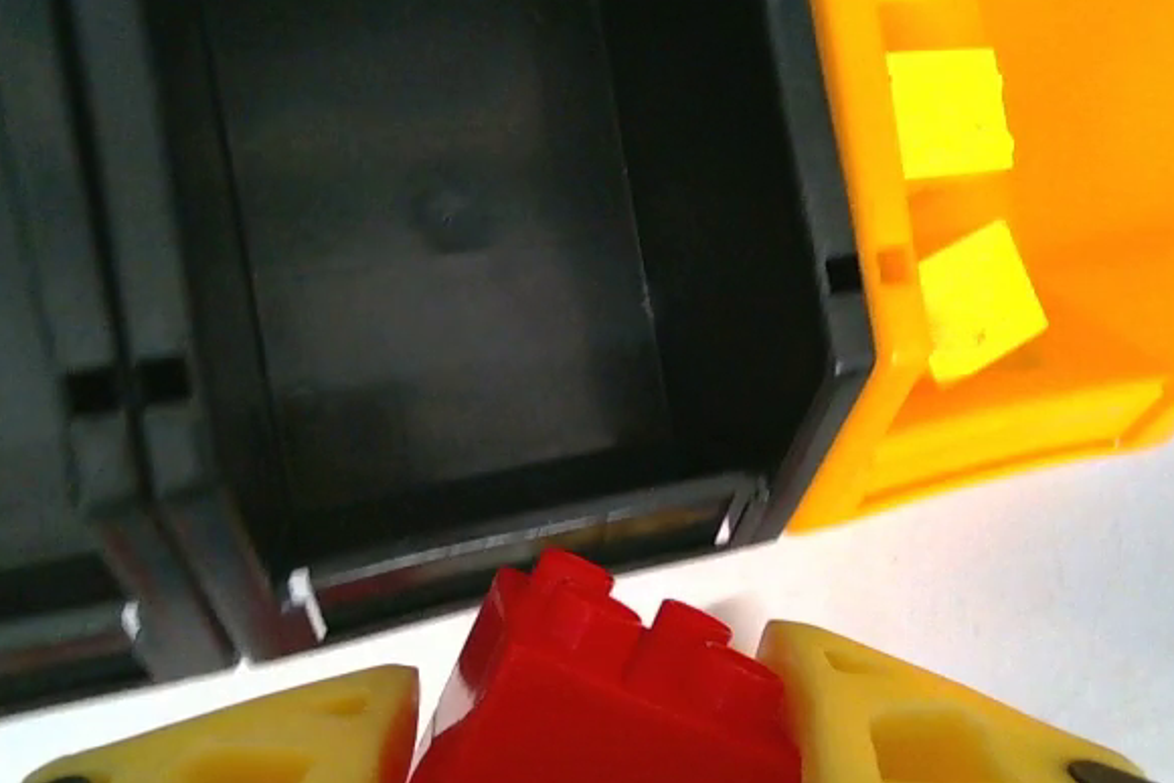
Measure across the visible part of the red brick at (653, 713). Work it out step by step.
Physical size ≈ 3.3 cm
Edges: (436, 713), (784, 713)
Size in the image = 784 − 436 = 348 px
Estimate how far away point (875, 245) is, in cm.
14.1
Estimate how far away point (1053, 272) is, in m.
0.23
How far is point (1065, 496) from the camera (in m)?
0.24
